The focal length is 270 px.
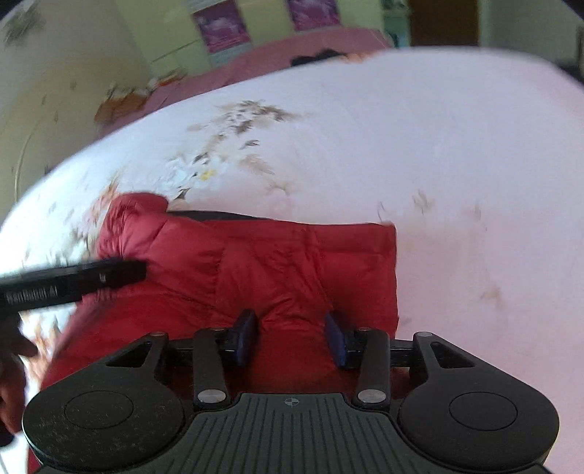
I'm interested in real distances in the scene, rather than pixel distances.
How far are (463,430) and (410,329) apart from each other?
0.329 feet

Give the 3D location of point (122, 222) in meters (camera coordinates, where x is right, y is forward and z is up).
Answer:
(-0.136, 0.183, 0.024)

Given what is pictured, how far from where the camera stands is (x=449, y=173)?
0.617 ft

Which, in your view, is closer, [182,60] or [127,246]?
[127,246]

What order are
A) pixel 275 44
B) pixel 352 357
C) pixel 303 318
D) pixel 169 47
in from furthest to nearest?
pixel 169 47
pixel 275 44
pixel 303 318
pixel 352 357

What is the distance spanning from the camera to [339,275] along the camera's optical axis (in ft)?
0.449

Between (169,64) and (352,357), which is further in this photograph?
(169,64)

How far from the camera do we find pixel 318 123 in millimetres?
259

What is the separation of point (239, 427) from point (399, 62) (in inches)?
17.98

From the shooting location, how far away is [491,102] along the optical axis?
22.7 cm

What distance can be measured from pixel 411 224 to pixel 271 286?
105mm

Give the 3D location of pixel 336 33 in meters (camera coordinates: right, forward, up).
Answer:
(0.241, 1.171, 1.266)

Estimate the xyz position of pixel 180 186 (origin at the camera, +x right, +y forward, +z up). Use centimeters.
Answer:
(-11.9, 26.1, 7.0)

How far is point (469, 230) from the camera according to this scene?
0.523 feet

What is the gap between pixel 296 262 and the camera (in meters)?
0.145

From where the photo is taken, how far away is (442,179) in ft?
0.614

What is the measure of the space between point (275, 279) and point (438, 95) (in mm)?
292

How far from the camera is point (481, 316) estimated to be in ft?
0.427

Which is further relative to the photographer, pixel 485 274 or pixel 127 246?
pixel 127 246

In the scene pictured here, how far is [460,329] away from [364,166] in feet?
0.485

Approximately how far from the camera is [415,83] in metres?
0.273

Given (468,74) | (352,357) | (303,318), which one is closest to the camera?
(352,357)

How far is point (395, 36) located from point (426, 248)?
2570mm
